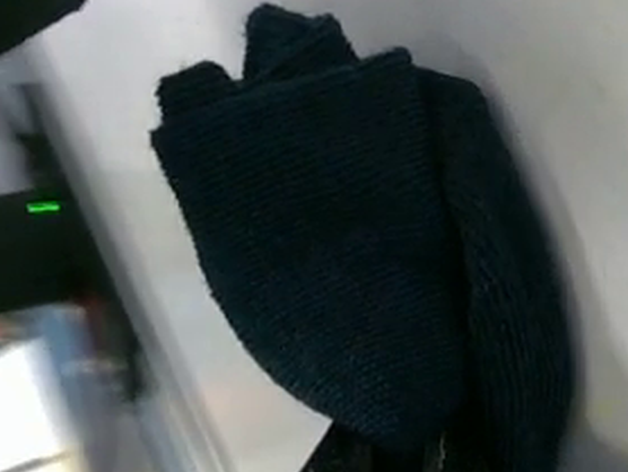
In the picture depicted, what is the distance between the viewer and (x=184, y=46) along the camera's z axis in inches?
10.37

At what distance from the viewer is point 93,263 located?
46.6 cm

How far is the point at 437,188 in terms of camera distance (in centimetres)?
12.5

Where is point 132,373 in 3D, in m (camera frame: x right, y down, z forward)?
(-0.089, 0.069, 0.455)

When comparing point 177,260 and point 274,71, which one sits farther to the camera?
point 177,260

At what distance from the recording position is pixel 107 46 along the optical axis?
353mm

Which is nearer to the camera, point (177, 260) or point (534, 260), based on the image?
point (534, 260)

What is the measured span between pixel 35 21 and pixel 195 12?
85 mm

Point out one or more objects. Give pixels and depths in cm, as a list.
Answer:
- navy blue sock [355, 258]: 12.4 cm

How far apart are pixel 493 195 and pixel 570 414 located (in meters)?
0.035

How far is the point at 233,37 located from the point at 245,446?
0.149 meters

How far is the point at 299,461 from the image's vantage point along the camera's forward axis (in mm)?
256

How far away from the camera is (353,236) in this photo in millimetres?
125

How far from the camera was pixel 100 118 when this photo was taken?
1.296ft

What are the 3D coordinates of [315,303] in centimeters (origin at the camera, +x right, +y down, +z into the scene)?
(0.0, 1.0, 12.5)

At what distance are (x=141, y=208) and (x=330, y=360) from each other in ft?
0.840

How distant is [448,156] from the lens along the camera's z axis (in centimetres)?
12.5

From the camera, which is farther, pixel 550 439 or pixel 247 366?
pixel 247 366
